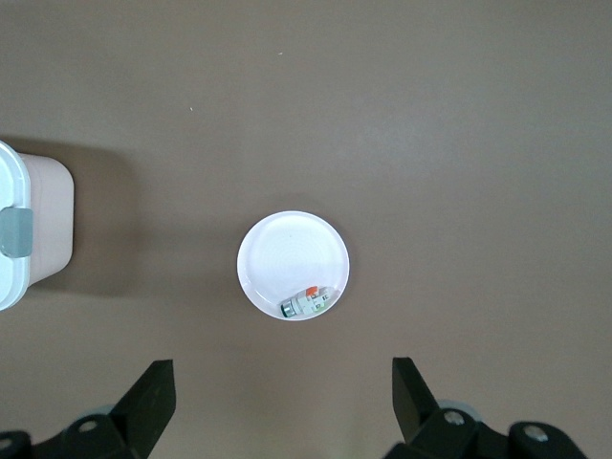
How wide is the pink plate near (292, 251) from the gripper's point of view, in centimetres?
roughly 18.3 centimetres
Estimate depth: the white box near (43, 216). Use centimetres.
roughly 53.0 centimetres
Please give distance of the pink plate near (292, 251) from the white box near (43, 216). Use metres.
roughly 0.371 metres
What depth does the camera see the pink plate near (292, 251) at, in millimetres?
roughly 619 millimetres
